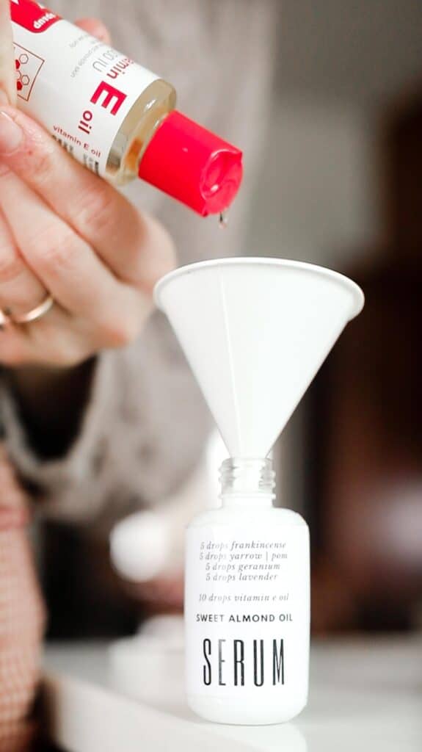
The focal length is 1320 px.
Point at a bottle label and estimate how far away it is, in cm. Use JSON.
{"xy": [246, 611], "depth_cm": 39.2}
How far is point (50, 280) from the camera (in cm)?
45.5
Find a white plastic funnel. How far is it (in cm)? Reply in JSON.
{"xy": [255, 338], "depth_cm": 39.4}
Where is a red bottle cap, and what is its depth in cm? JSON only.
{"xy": [192, 164], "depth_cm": 41.9}
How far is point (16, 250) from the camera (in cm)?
44.3
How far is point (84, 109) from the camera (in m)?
0.409
